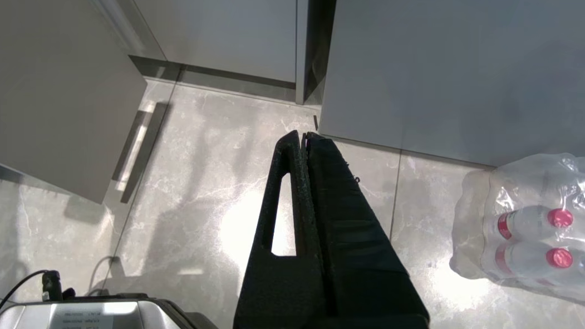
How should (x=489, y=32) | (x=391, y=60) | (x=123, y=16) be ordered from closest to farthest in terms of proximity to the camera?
(x=489, y=32)
(x=391, y=60)
(x=123, y=16)

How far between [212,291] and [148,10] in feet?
1.847

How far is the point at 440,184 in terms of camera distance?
2.597 feet

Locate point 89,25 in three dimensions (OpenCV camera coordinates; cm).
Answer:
(-33.6, -23.0, 57.1)

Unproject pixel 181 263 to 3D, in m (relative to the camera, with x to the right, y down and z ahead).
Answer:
(-0.235, 0.210, 0.750)

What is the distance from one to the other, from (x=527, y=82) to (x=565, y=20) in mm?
120

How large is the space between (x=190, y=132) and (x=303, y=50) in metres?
0.337

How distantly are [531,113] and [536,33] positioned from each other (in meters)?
0.185

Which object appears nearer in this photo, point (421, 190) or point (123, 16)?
point (123, 16)

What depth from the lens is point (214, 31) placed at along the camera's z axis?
666 mm

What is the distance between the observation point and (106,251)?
75.8 cm

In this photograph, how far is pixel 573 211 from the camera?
24.33 inches

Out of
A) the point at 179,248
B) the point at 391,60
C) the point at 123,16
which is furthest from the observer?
the point at 179,248

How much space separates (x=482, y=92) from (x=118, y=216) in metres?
0.746

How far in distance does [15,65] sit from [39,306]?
35.9 cm

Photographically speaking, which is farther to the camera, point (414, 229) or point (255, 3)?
point (414, 229)

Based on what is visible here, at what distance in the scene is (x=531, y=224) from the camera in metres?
0.654

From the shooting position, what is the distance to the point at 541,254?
593 mm

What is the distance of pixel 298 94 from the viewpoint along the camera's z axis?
2.664ft

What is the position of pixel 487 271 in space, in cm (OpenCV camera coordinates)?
(38.4, 21.1, 72.1)

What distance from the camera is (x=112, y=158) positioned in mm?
719

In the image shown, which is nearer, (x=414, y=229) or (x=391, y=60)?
(x=391, y=60)

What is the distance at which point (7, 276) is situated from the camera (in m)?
0.743
